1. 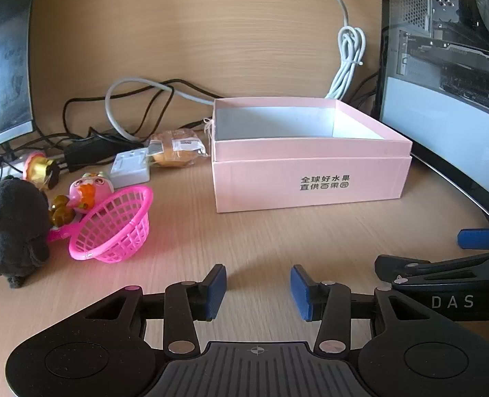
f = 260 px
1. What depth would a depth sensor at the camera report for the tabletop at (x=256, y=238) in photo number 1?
0.203 m, roughly.
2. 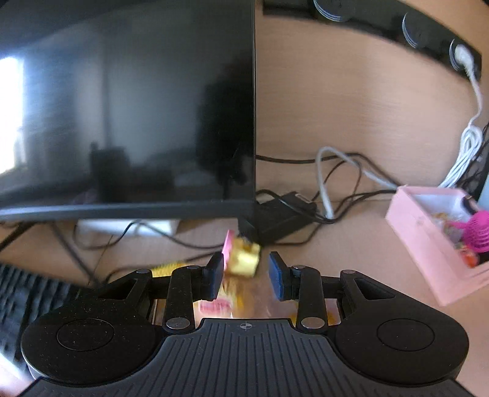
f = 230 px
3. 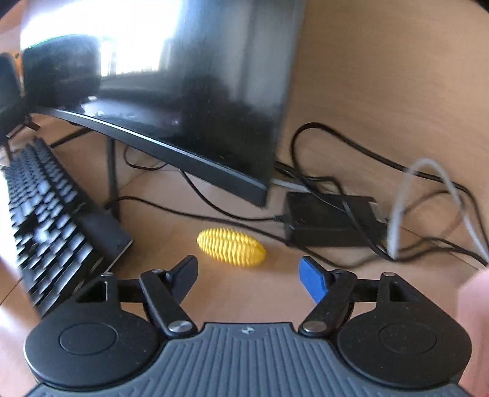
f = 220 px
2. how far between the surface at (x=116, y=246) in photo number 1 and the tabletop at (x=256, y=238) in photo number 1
The distance is about 0.109 m.
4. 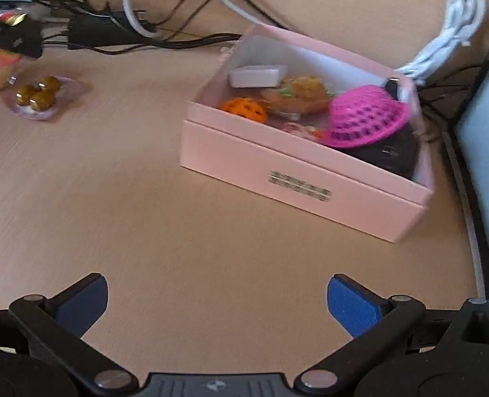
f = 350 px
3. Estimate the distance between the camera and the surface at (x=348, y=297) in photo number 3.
Depth: 0.069 m.
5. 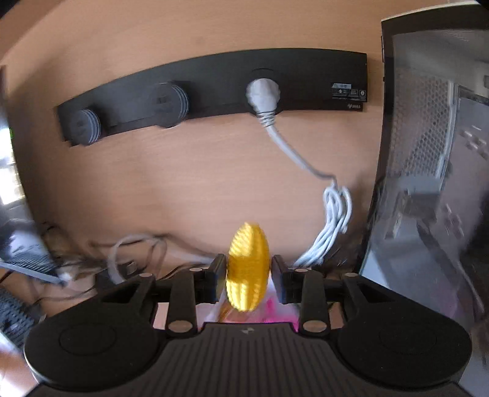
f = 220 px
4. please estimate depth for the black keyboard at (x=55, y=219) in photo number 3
Its depth is about 0.173 m.
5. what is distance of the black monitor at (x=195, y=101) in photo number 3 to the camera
It's about 0.128 m away.
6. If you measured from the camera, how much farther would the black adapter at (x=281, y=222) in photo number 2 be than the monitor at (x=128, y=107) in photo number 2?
That's about 0.138 m.
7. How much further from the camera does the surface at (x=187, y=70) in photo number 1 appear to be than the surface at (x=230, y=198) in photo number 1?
0.153 m.
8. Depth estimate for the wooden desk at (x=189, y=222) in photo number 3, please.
Estimated at 0.240 m.
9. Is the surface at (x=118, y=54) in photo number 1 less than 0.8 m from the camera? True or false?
True
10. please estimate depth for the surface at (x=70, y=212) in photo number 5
Maybe 0.407 m.
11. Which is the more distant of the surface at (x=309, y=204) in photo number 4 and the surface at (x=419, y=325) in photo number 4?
That would be the surface at (x=309, y=204) in photo number 4.
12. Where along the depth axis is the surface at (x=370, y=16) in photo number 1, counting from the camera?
That's 0.351 m.
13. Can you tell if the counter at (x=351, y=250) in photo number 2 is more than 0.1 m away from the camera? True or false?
True
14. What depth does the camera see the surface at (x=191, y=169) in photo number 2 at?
Its depth is about 0.192 m.
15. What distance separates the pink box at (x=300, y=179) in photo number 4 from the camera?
Estimated at 0.264 m.
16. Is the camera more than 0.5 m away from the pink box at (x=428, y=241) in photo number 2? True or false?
False
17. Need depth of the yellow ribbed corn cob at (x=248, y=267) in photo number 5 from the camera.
Maybe 0.120 m.
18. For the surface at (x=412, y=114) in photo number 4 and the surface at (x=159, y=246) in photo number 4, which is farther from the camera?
The surface at (x=412, y=114) in photo number 4.
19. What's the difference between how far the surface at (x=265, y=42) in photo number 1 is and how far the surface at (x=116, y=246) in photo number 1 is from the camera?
That's about 0.205 m.
